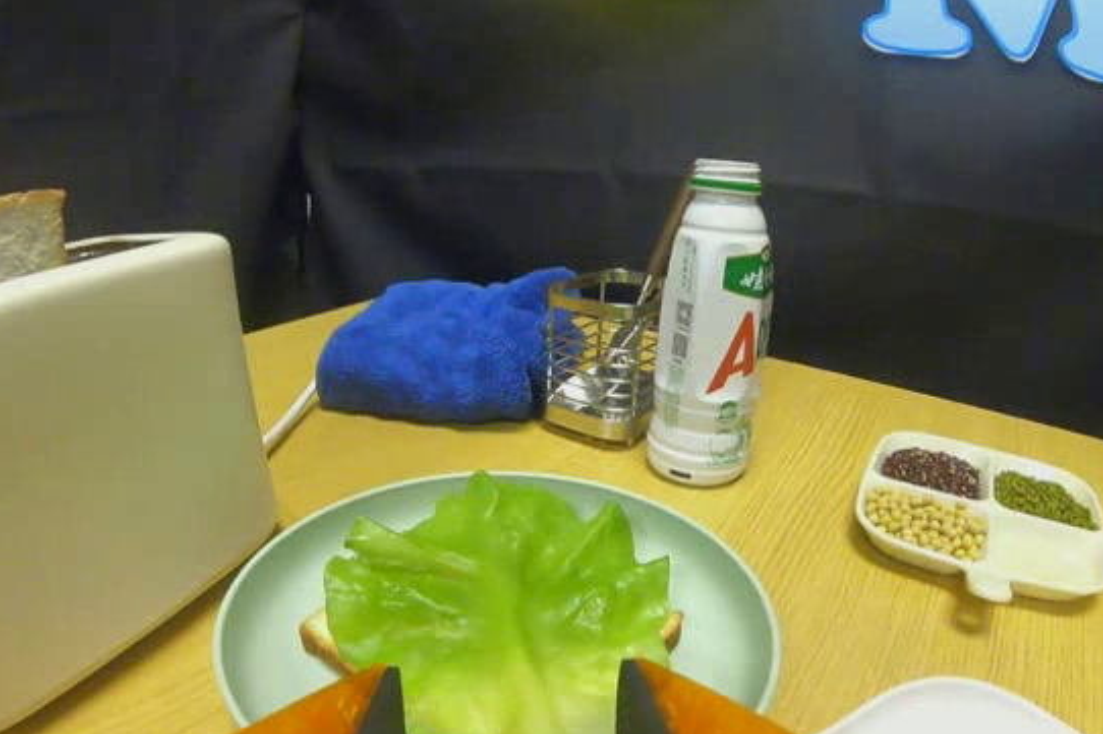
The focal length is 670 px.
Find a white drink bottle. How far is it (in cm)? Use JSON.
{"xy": [713, 342], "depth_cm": 34.5}
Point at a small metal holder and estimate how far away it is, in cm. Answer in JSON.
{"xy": [605, 399], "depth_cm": 43.0}
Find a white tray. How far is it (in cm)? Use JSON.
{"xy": [1047, 562], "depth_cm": 25.7}
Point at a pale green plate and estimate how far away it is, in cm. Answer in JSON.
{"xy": [269, 674], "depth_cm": 21.1}
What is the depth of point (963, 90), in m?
0.453
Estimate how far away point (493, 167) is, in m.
0.800
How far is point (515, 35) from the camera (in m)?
0.707
